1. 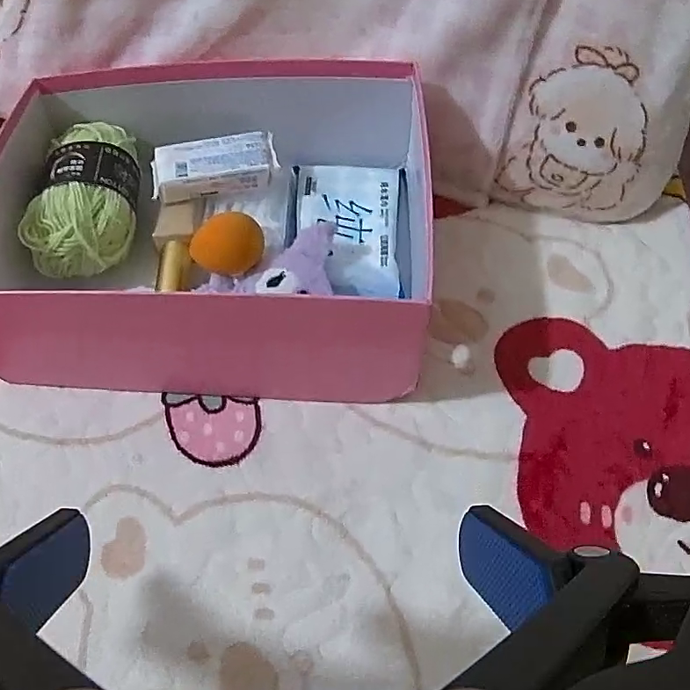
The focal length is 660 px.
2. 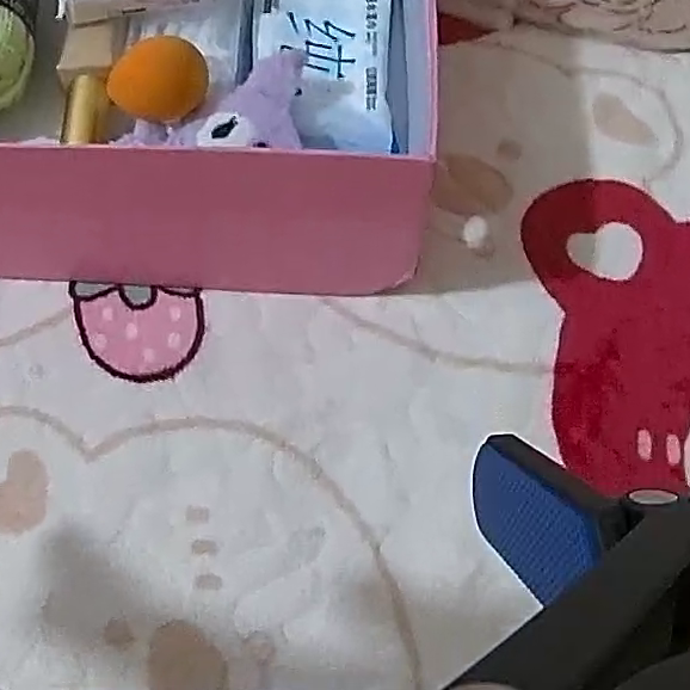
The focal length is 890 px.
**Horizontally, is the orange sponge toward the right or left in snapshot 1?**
Left.

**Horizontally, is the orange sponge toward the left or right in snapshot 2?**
Left.

